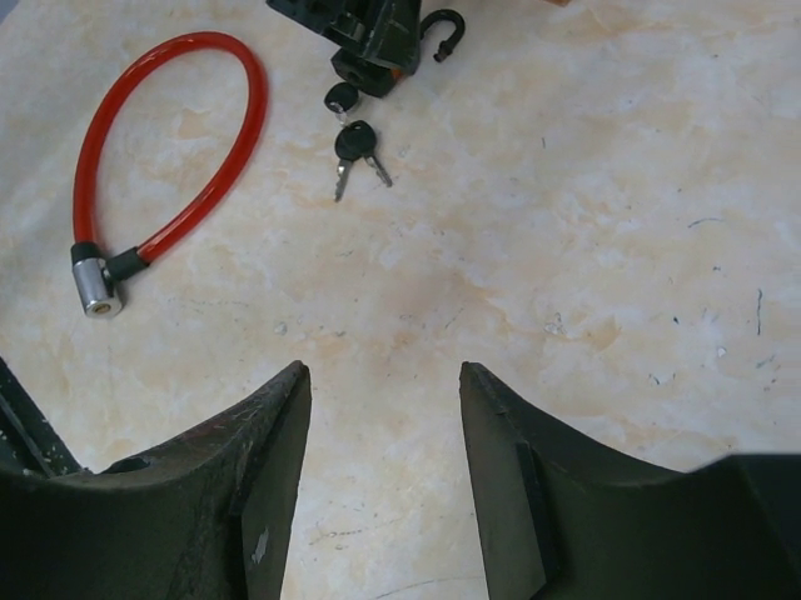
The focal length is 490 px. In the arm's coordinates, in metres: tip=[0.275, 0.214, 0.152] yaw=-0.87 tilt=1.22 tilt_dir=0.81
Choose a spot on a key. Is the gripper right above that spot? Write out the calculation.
Key: at (359, 136)
Spot straight below the gripper: (459, 417)
Gap right in the image ≈ -0.059 m
Gap up in the image ≈ 0.189 m
Image right, in the arm's axes = (cos(yaw), sin(yaw)) = (cos(-0.87), sin(-0.87)) = (0.645, -0.764)
Image up, in the arm's axes = (-sin(yaw), cos(yaw)) = (0.764, 0.645)
Move = gap right × image right + gap up × image up = -0.059 × (0.645, -0.764) + 0.189 × (0.764, 0.645) = (0.106, 0.167) m
New position = tip + move = (0.275, 0.214) + (0.106, 0.167) = (0.381, 0.381) m
Distance to move = √(0.106² + 0.167²) = 0.198 m
Lined up (within 0.02 m)? 0.198 ≥ 0.02, so no
